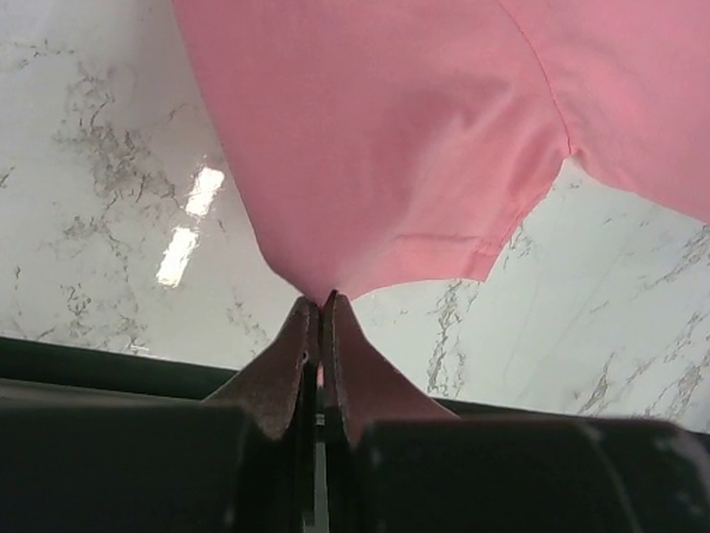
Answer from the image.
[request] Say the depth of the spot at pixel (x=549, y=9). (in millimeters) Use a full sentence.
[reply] The spot at pixel (x=549, y=9) lies at roughly 212mm from the camera.
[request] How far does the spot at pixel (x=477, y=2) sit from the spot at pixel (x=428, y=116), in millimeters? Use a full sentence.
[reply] A string stretched from the spot at pixel (x=428, y=116) to the spot at pixel (x=477, y=2) would measure 44mm.
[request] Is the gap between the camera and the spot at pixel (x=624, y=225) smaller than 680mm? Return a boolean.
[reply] true
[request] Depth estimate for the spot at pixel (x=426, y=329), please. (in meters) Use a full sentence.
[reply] Relative to the camera, the spot at pixel (x=426, y=329) sits at a depth of 0.278m.
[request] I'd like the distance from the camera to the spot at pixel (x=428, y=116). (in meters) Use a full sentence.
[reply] The spot at pixel (x=428, y=116) appears at a camera distance of 0.201m.
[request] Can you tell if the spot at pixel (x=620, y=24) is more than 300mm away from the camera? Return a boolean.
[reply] false
